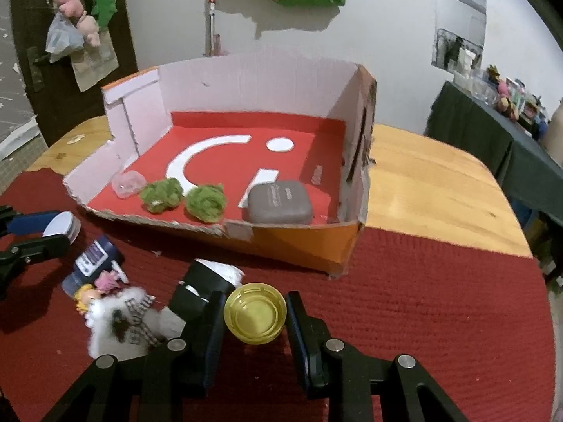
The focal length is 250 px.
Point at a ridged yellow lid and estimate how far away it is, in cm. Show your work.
Location: (256, 318)
Edge pixels: (255, 282), (255, 345)
Apparent size = 345 − 282 = 63 px
True size ≈ 3.1 cm
Depth = focal length × true size / apparent size = 250 × 3.1 / 63 = 12.3 cm
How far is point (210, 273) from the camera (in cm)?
15.3
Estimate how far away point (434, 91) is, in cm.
87.0
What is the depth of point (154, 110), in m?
0.309
